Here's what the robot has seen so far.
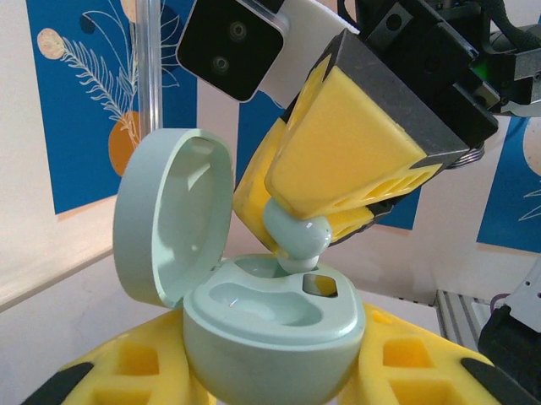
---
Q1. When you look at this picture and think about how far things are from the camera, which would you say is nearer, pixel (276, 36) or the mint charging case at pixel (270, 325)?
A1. The mint charging case at pixel (270, 325)

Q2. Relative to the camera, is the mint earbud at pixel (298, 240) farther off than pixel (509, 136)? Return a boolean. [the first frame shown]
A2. False

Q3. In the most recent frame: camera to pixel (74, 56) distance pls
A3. 62.5 cm

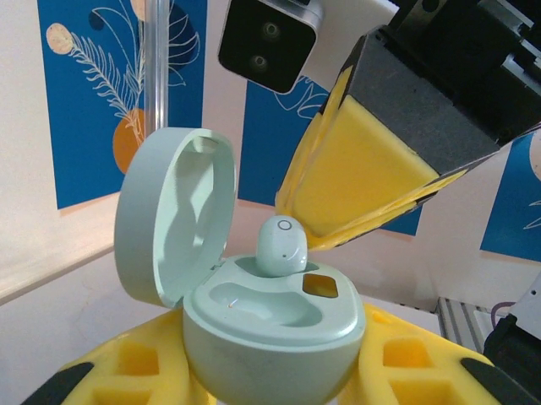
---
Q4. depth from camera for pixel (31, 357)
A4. 45.4 cm

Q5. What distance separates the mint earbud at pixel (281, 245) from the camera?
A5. 9.5 cm

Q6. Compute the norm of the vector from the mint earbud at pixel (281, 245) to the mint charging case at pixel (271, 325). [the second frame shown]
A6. 2.7 cm

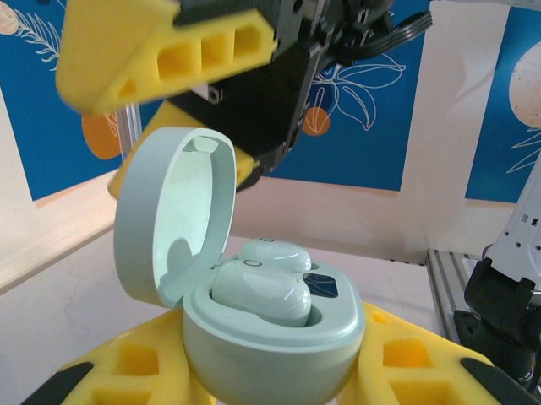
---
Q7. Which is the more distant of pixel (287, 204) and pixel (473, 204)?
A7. Pixel (287, 204)

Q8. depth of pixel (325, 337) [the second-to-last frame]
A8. 7.0 cm

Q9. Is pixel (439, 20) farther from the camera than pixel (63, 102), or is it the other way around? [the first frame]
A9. Pixel (63, 102)

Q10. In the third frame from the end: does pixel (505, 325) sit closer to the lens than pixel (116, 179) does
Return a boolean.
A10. True

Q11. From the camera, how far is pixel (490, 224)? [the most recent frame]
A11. 66.8 cm

